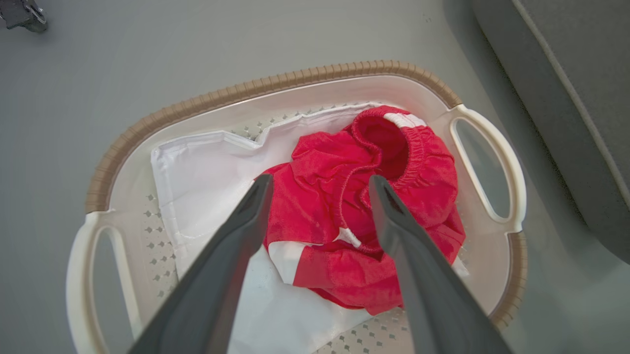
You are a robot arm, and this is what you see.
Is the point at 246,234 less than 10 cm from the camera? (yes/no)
Yes

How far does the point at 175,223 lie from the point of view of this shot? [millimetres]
217 mm

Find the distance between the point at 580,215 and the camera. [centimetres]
39.0 cm

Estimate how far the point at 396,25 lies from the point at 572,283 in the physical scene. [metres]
0.517 m

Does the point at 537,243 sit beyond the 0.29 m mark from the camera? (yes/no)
Yes

